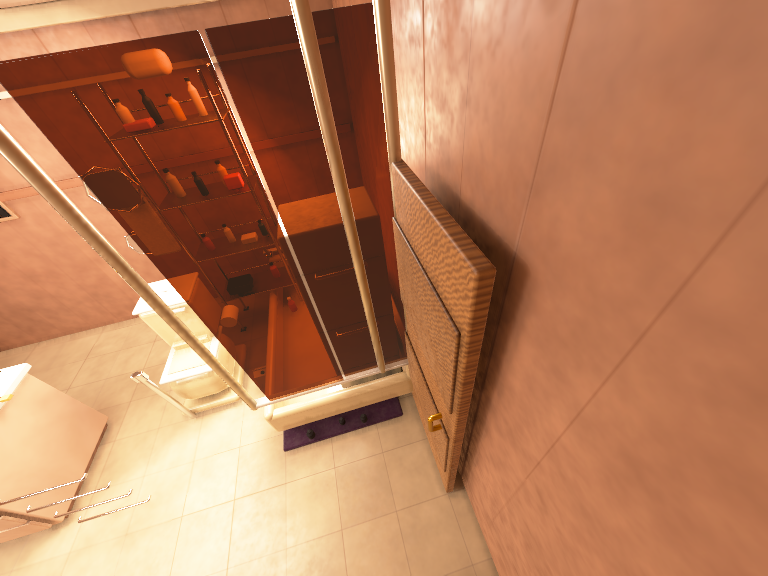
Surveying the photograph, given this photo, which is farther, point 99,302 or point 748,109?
point 99,302

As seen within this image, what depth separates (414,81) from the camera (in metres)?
1.017

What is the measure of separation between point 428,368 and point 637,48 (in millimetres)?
1277

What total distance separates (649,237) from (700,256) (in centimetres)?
5.9

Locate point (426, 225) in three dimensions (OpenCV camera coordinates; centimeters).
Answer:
(12.5, -18.3, 86.3)

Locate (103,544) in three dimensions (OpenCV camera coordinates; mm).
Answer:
(-1878, 1717, 1971)

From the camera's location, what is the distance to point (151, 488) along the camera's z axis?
2184 millimetres

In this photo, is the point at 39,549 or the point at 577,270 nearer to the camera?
the point at 577,270

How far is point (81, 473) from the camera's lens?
2.241 meters

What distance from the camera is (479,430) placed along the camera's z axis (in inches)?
51.72

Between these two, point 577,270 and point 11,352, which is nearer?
point 577,270

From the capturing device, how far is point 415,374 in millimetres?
1833

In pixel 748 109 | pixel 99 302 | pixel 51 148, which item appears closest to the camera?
pixel 748 109

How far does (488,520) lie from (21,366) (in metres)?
3.171

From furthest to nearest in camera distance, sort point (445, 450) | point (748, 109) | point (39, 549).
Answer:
1. point (39, 549)
2. point (445, 450)
3. point (748, 109)

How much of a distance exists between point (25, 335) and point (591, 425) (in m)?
5.282

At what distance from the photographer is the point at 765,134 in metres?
0.259

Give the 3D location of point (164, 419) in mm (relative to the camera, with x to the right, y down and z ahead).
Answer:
(-1915, 1147, 2568)

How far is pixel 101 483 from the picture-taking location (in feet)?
7.379

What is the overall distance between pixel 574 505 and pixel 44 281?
4588mm

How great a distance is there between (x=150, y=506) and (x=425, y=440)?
2023 mm

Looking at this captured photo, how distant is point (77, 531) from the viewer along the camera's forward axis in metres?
2.041

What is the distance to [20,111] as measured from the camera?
2.161 m
